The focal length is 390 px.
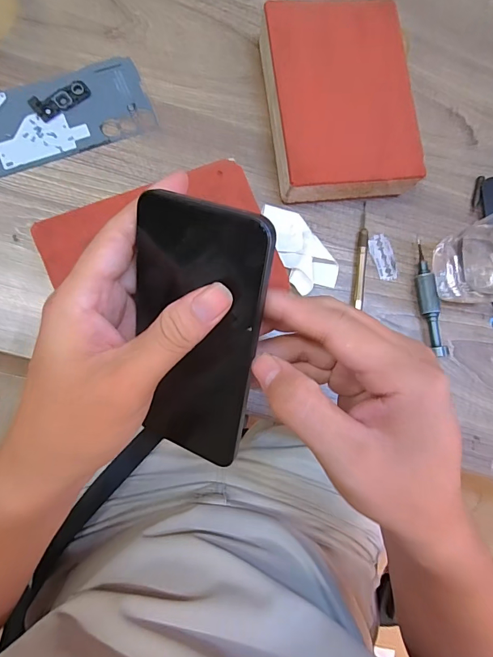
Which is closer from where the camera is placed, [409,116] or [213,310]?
[213,310]

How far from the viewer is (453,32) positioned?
37.9 centimetres

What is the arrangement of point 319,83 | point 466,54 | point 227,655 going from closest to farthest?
point 227,655
point 319,83
point 466,54

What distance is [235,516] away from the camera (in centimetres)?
38.9

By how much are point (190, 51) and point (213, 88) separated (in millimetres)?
39

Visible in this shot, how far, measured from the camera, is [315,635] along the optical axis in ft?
0.931

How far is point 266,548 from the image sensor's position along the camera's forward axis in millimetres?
367

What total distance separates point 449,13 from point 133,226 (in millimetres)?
406

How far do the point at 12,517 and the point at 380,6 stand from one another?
0.463 metres

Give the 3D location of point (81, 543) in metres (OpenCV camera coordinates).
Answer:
(-0.172, 0.224, 0.404)

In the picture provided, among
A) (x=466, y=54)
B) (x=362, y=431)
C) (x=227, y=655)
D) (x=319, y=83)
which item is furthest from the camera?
(x=466, y=54)

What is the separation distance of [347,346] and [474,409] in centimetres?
22.6

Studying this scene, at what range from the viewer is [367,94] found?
1.057 ft

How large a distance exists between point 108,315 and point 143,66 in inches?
10.27

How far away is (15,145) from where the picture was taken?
0.314m

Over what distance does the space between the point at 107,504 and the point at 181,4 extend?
50.1 cm

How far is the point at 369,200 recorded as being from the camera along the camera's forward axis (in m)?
0.349

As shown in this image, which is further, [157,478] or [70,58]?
[157,478]

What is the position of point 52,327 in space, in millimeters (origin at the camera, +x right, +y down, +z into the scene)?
(-94, 0, 186)

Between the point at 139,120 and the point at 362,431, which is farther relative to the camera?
the point at 139,120

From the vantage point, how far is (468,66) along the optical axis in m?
0.378

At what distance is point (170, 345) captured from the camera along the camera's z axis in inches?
7.36

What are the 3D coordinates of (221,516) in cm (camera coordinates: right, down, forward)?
(-2.5, 18.6, 38.3)
